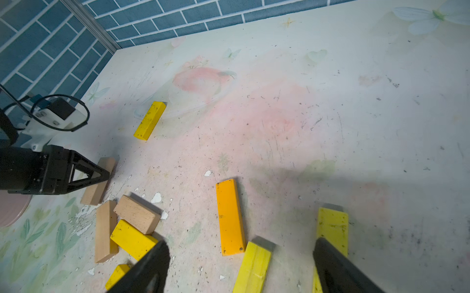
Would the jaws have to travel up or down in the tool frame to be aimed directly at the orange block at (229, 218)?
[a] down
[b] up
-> [a]
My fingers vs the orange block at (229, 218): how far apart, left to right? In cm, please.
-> left 1 centimeter
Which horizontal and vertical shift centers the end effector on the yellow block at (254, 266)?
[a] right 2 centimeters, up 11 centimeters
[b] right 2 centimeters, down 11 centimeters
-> [b]
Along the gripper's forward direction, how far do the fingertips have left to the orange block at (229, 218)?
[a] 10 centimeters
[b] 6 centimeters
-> [a]
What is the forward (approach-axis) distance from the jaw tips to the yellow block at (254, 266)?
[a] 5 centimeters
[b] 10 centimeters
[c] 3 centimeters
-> [a]
